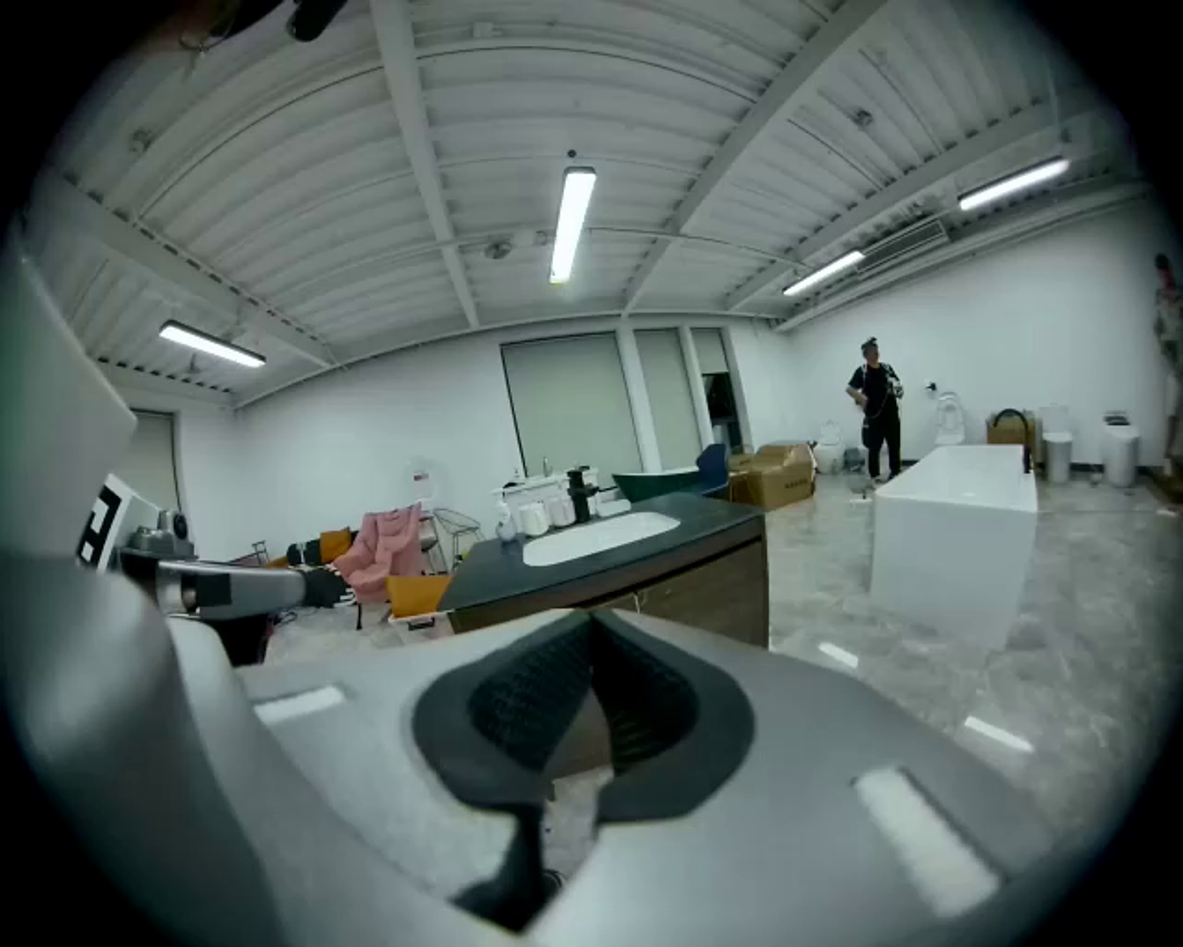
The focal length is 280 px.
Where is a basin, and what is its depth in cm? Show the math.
Location: (573, 544)
Edges: (524, 557), (669, 517)
Apparent size = √((669 − 524)² + (557 − 517)²) = 150 px
Actual size ≈ 43.3 cm
Distance = focal length × actual size / apparent size = 280 × 43.3 / 150 = 80.8 cm
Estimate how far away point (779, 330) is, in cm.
410.5
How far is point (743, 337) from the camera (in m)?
4.099
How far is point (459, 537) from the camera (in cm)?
305.8
